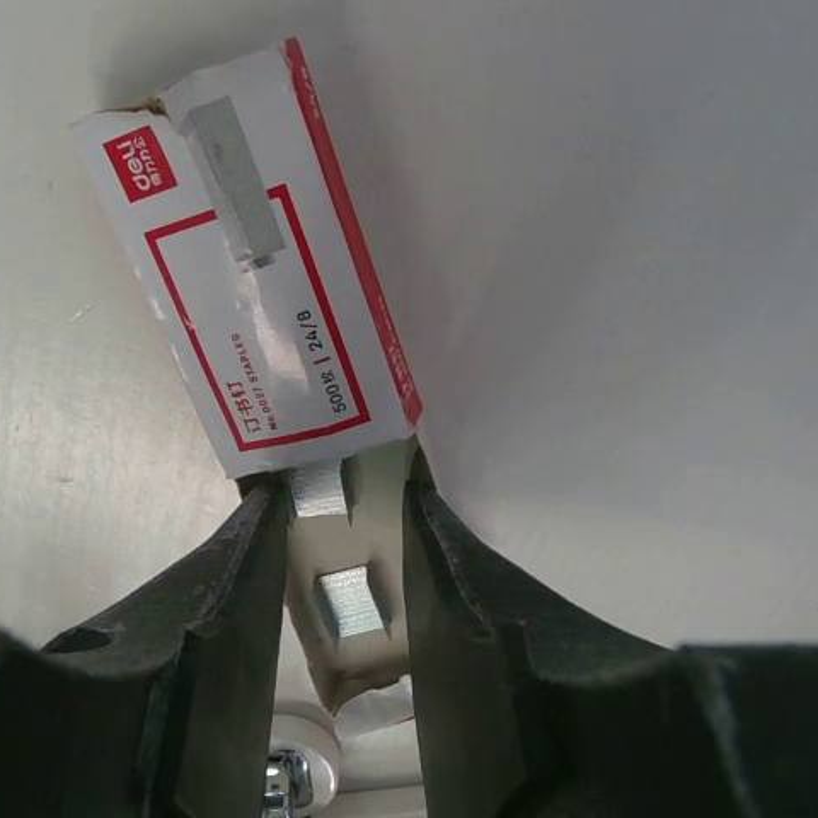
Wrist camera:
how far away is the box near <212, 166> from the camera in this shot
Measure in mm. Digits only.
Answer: 112
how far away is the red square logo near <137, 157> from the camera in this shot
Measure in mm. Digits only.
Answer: 115
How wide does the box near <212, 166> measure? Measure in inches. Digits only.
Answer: 1.5
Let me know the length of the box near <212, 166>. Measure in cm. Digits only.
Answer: 6.5
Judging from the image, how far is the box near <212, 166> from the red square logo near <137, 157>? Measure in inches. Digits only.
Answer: 0.5
